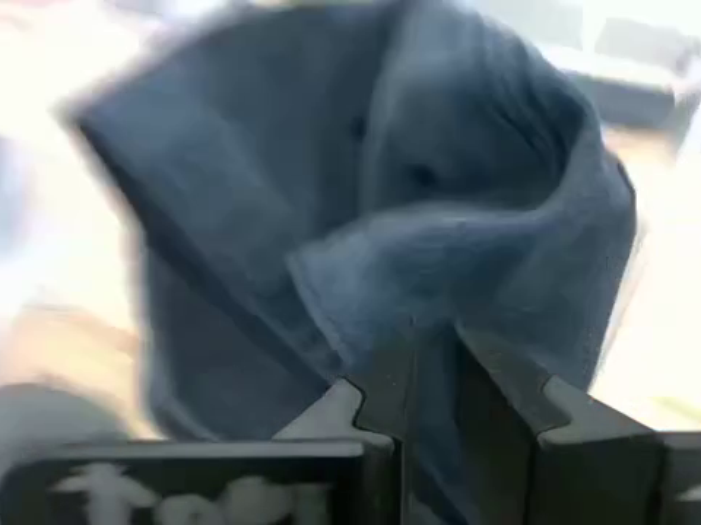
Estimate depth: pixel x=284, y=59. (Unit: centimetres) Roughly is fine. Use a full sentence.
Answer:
The depth of pixel x=284, y=59 is 18cm.
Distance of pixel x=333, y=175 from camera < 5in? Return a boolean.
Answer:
false
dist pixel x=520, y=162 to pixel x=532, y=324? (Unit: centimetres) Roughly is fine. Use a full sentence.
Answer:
The distance of pixel x=520, y=162 from pixel x=532, y=324 is about 6cm.
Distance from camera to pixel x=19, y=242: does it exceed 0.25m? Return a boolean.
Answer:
true
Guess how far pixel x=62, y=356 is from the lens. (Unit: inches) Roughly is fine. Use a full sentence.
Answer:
Pixel x=62, y=356 sits 13in from the camera.
